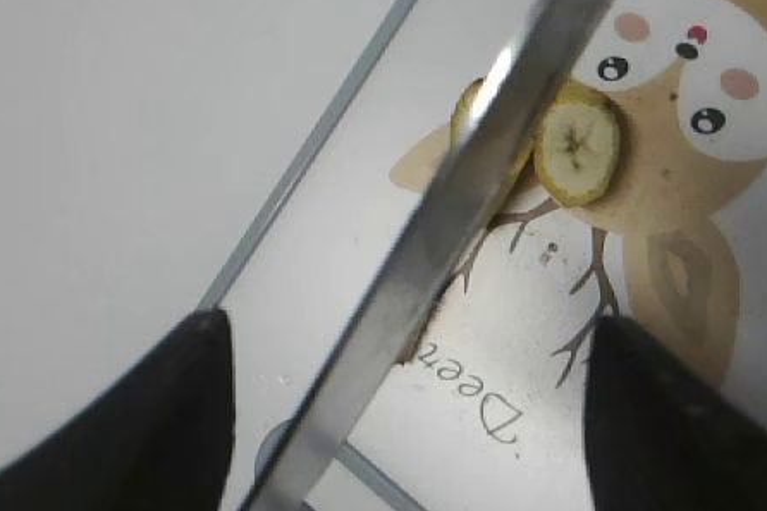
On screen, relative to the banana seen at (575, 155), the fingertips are lower.
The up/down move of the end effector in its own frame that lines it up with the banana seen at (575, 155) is 30 mm down.
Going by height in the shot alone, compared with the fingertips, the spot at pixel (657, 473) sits lower.
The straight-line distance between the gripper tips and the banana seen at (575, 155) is 185 mm.
